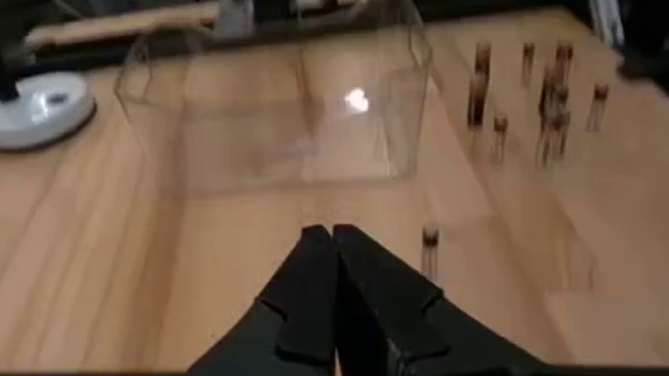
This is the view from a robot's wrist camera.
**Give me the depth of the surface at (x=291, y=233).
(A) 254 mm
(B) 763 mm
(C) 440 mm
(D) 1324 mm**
(C)

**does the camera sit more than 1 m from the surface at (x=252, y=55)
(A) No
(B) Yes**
(A)

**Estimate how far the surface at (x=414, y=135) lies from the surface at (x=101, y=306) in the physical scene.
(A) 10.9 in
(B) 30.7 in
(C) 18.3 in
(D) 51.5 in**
(A)

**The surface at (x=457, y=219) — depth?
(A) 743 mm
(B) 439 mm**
(B)

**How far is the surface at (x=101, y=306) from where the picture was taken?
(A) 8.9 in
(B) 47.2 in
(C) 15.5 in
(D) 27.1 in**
(C)

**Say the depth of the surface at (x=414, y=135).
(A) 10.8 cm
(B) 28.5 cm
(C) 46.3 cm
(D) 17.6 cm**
(C)

